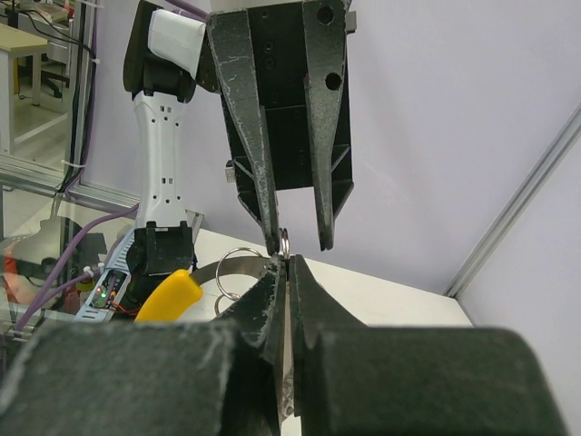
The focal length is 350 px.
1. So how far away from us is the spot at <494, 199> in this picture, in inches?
34.4 inches.
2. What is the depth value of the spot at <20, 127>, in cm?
225.1 centimeters.
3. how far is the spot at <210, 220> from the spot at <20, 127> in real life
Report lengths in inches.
85.2 inches.
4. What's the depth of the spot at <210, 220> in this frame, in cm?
86.4 centimeters.
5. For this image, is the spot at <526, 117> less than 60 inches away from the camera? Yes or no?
Yes.
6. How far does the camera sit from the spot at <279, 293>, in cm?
10.1 centimeters.
